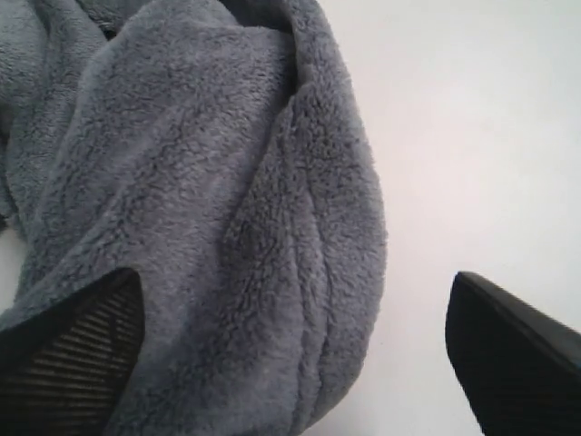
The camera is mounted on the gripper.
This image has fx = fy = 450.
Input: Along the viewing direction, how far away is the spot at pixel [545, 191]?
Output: 9.2 inches, roughly.
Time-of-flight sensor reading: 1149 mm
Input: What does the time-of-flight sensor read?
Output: 1149 mm
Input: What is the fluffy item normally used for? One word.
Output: Drying
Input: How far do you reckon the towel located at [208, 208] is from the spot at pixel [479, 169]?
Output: It's about 6.5 inches.
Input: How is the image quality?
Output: The image is somewhat soft, with the dark shapes at the bottom edges blurred.
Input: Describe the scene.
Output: A crumpled grey towel lies on a plain, pale surface, filling much of the left side of the view. Two dark, blurry gripper fingers reach in from the lower left and lower right. The right side of the surface is otherwise empty.
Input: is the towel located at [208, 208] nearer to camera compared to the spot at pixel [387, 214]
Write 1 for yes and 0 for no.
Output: 1
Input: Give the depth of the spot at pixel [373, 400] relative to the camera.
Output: The camera is 8.6 inches from the spot at pixel [373, 400].
